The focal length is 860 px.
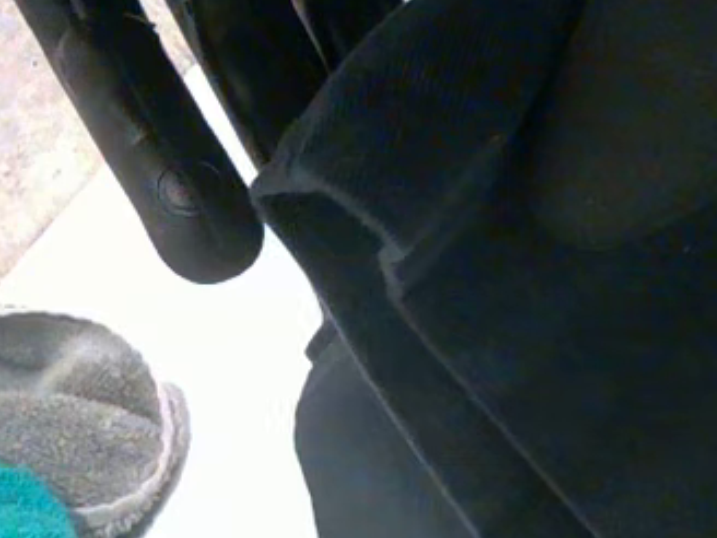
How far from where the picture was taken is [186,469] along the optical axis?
342 millimetres

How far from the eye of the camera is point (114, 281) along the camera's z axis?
521 millimetres

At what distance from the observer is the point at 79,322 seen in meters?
0.364

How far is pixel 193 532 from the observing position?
0.314m

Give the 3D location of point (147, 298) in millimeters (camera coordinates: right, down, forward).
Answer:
(-111, 16, 471)

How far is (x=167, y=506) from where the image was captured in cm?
33.5

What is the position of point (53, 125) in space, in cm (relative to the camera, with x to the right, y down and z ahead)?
(-23.3, -11.1, 68.4)

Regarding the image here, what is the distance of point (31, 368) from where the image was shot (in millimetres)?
376

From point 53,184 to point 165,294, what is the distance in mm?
284

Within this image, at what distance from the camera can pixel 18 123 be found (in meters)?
0.673

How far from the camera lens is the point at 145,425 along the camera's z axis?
345 millimetres

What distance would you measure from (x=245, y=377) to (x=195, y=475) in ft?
0.143

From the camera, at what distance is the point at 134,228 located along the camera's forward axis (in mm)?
556

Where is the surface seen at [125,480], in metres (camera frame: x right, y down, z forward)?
(-0.087, 0.079, 0.331)
